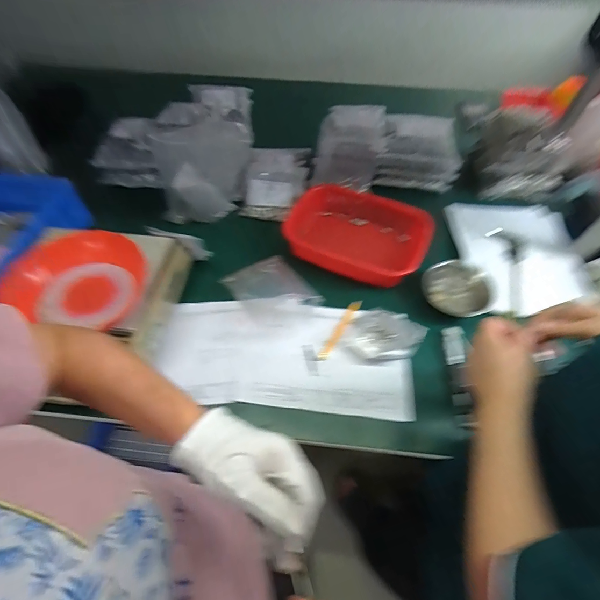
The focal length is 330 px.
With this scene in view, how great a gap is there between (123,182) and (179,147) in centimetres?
20.4

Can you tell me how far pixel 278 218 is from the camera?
780mm

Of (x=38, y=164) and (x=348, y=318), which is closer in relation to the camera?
(x=348, y=318)

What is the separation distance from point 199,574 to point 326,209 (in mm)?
687

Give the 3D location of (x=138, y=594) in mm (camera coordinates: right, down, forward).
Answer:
(-94, 172, 192)

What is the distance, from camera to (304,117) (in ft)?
3.498

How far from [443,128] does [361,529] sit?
3.567 feet

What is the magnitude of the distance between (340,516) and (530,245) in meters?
0.899

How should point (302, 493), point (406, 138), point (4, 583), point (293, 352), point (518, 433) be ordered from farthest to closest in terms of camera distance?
point (406, 138), point (293, 352), point (518, 433), point (302, 493), point (4, 583)

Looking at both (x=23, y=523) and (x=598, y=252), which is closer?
(x=23, y=523)

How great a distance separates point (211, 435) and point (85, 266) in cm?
43.4

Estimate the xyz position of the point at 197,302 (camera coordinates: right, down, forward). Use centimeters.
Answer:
(-20.6, 0.6, 66.0)

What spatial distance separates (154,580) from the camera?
208 millimetres

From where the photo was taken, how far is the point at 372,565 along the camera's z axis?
87.0cm

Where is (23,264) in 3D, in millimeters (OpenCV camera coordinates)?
(-418, -53, 498)

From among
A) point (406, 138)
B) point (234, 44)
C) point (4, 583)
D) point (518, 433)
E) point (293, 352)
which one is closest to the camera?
point (4, 583)

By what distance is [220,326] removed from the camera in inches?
24.99

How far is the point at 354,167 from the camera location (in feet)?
2.616

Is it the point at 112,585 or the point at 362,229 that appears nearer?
the point at 112,585

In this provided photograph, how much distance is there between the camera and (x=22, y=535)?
0.164 metres

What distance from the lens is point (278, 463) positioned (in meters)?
0.247

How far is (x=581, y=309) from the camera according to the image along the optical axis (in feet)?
1.285

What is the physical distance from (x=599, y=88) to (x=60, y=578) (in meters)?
1.075
